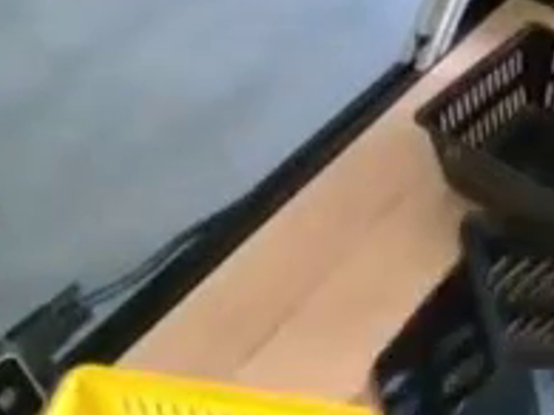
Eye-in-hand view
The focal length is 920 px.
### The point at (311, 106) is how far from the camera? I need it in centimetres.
189.6 cm, roughly.

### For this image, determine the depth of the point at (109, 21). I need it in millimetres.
Looks like 2166 mm.

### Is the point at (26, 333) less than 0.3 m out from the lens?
no

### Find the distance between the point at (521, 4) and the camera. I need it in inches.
Close to 24.5 in.

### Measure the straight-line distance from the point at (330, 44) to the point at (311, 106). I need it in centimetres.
About 20.7 cm apart.

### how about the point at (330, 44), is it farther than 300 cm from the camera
no

